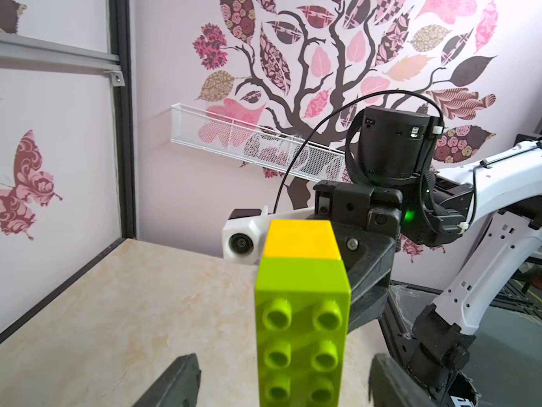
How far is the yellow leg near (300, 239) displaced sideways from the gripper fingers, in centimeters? right by 1.0
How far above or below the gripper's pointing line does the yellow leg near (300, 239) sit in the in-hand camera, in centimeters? up by 2.7
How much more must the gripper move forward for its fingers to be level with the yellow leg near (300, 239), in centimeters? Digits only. 3.9
